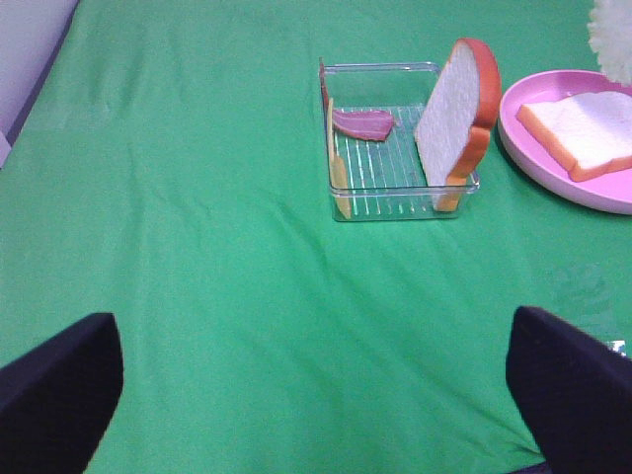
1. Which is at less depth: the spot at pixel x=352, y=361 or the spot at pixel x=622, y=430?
Looks like the spot at pixel x=622, y=430.
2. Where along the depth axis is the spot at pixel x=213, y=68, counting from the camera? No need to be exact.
Close to 24 in.
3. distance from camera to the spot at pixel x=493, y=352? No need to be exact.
That's 15 in.
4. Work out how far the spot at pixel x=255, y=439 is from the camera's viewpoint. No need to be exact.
Approximately 13 in.
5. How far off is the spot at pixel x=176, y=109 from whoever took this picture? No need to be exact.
Close to 22 in.
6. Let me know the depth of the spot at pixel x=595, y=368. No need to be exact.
3 in.
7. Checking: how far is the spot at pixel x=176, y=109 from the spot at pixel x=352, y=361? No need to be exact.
Roughly 14 in in a straight line.
